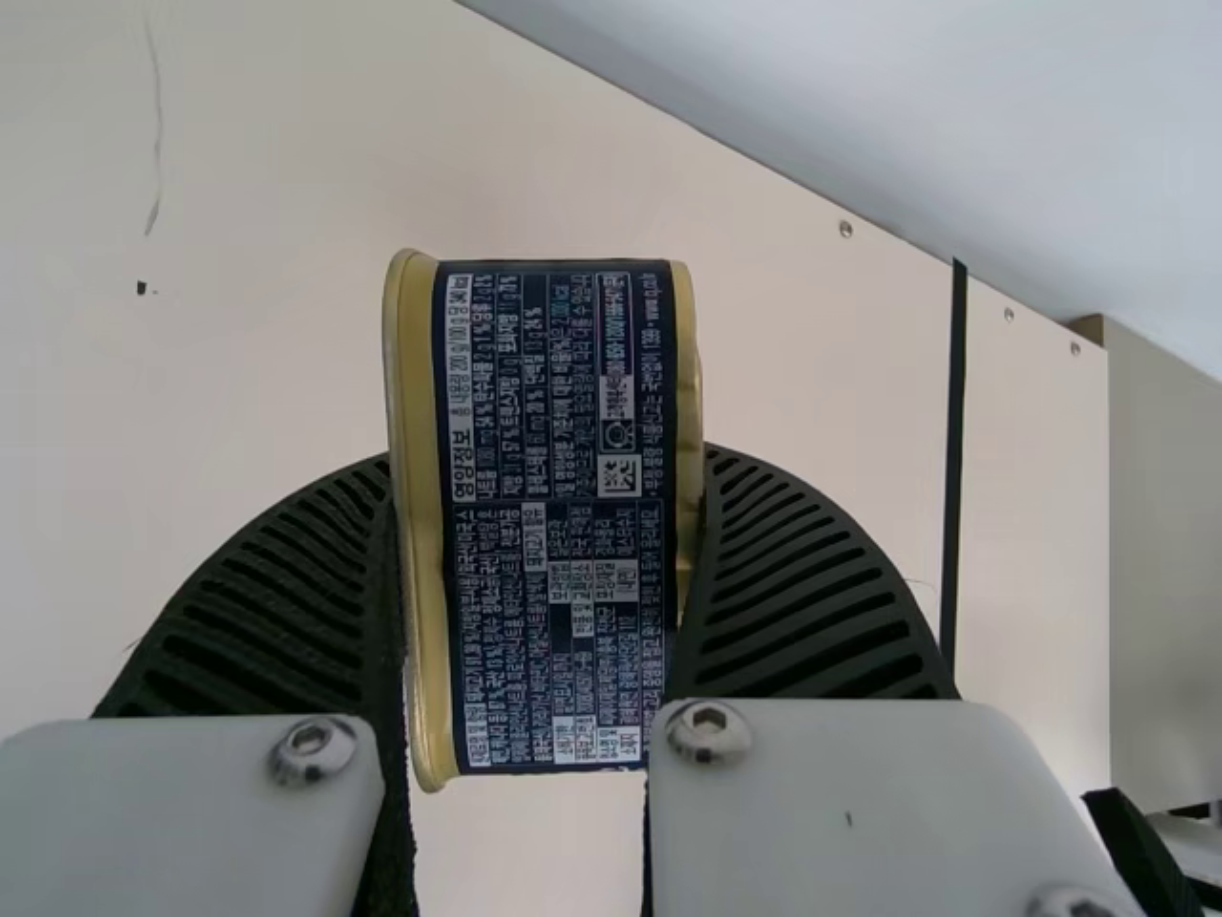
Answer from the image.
- What length does the can have?
- 81 millimetres
- teleop here, will the can fit between the pads at 84 millimetres open?
- yes
